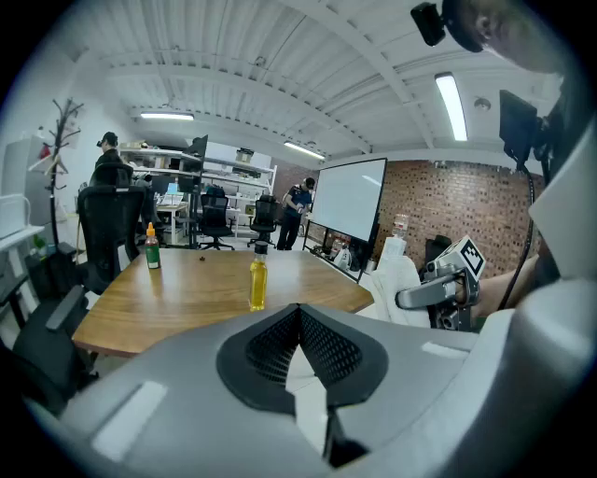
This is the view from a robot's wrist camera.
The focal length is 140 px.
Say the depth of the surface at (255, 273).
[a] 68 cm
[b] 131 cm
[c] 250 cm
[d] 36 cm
[d] 36 cm
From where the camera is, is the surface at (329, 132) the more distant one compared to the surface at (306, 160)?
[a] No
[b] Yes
[a] No
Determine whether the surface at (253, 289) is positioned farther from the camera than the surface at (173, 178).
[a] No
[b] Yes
[a] No
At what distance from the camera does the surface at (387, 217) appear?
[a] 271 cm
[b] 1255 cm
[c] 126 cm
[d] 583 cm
[a] 271 cm
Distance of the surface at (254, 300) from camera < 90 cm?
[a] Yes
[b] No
[a] Yes
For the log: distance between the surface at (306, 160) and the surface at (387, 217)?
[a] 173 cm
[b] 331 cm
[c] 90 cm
[b] 331 cm
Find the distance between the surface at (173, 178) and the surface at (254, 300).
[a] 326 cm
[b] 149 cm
[a] 326 cm
